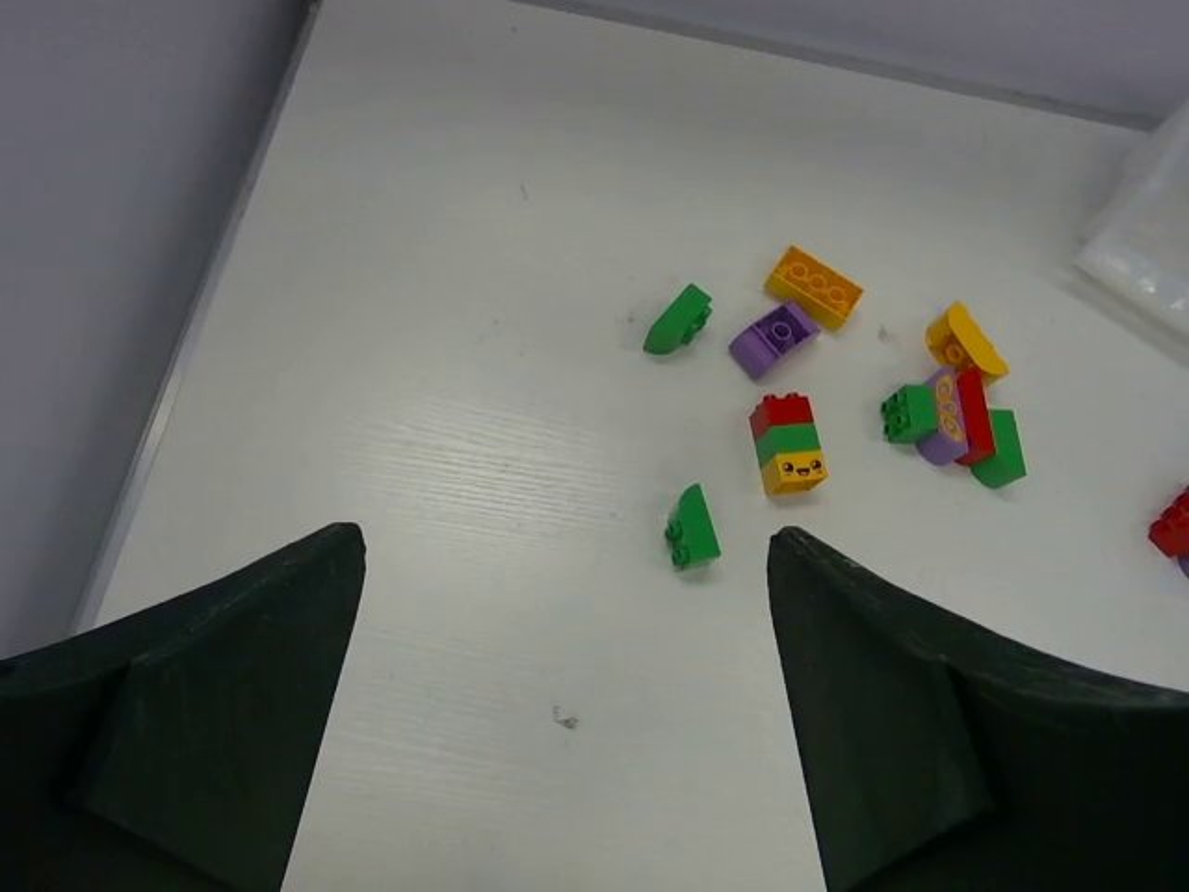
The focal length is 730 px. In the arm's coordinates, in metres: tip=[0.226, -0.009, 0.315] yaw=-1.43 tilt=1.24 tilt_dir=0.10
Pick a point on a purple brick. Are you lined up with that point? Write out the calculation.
Purple brick: pixel (766, 342)
Going straight down, the gripper lands at: (524, 662)
Gap right in the picture ≈ 0.159 m
Gap up in the picture ≈ 0.211 m
Picture right, in the arm's axes = (cos(yaw), sin(yaw)) = (cos(-1.43), sin(-1.43)) = (0.140, -0.990)
Picture up, in the arm's axes = (-sin(yaw), cos(yaw)) = (0.990, 0.140)
Move = gap right * picture right + gap up * picture up = 0.159 * (0.140, -0.990) + 0.211 * (0.990, 0.140) = (0.231, -0.128) m
Target = tip + move = (0.226, -0.009) + (0.231, -0.128) = (0.457, -0.137) m
Length of the move = sqrt(0.231^2 + (-0.128)^2) = 0.264 m
Lined up (within 0.02 m)? 0.264 >= 0.02, so no
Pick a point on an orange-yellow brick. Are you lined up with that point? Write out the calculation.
Orange-yellow brick: pixel (827, 296)
Going straight down, the gripper lands at: (524, 662)
Gap right in the picture ≈ 0.207 m
Gap up in the picture ≈ 0.251 m
Picture right, in the arm's axes = (cos(yaw), sin(yaw)) = (cos(-1.43), sin(-1.43)) = (0.140, -0.990)
Picture up, in the arm's axes = (-sin(yaw), cos(yaw)) = (0.990, 0.140)
Move = gap right * picture right + gap up * picture up = 0.207 * (0.140, -0.990) + 0.251 * (0.990, 0.140) = (0.277, -0.170) m
Target = tip + move = (0.226, -0.009) + (0.277, -0.170) = (0.503, -0.179) m
Length of the move = sqrt(0.277^2 + (-0.170)^2) = 0.325 m
Lined up (within 0.02 m)? 0.325 >= 0.02, so no
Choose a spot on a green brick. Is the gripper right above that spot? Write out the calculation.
Green brick: pixel (911, 409)
Going straight down, the gripper lands at: (524, 662)
Gap right in the picture ≈ 0.252 m
Gap up in the picture ≈ 0.162 m
Picture right, in the arm's axes = (cos(yaw), sin(yaw)) = (cos(-1.43), sin(-1.43)) = (0.140, -0.990)
Picture up, in the arm's axes = (-sin(yaw), cos(yaw)) = (0.990, 0.140)
Move = gap right * picture right + gap up * picture up = 0.252 * (0.140, -0.990) + 0.162 * (0.990, 0.140) = (0.196, -0.227) m
Target = tip + move = (0.226, -0.009) + (0.196, -0.227) = (0.422, -0.236) m
Length of the move = sqrt(0.196^2 + (-0.227)^2) = 0.300 m
Lined up (within 0.02 m)? 0.300 >= 0.02, so no
